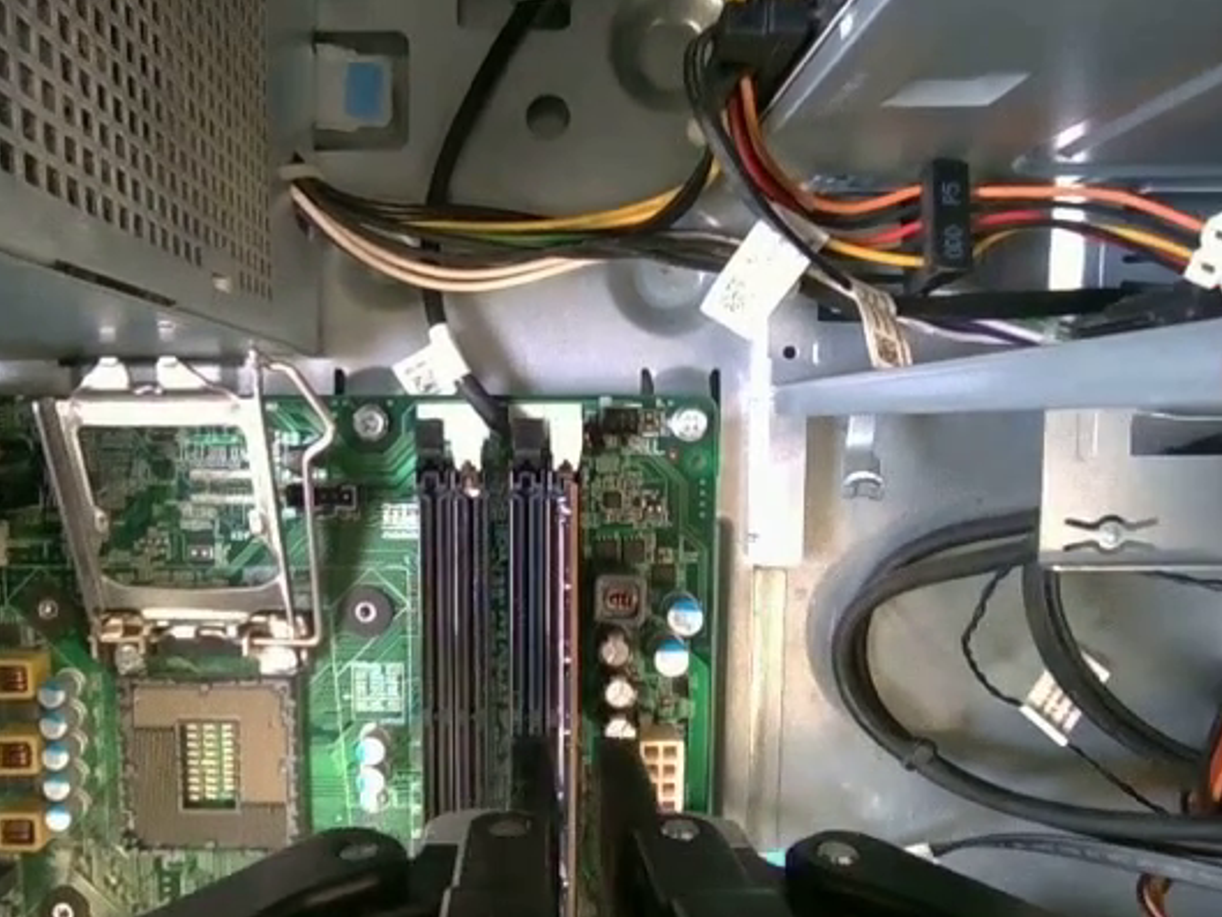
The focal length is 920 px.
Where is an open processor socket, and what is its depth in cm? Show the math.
Pixel: (202, 761)
Edges: (132, 765), (296, 765)
Size in the image = 296 − 132 = 164 px
Real size ≈ 3.9 cm
Distance = focal length × real size ÷ size in the image = 920 × 3.9 ÷ 164 = 21.9 cm
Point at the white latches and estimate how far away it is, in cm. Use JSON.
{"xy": [548, 435], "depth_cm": 19.2}
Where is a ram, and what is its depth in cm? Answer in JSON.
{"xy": [571, 647], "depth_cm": 19.3}
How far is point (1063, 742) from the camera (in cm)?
21.7
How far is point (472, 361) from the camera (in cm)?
21.5
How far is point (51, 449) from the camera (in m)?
0.19
